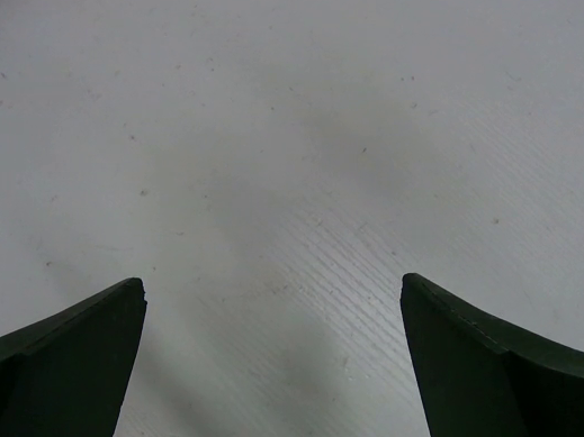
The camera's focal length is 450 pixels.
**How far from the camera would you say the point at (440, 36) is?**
Approximately 28.8 cm.

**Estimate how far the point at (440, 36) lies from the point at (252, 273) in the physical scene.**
Just about 19.4 cm.

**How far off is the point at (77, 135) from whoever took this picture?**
25.8 cm or so.

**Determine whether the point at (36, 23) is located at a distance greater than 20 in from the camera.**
no

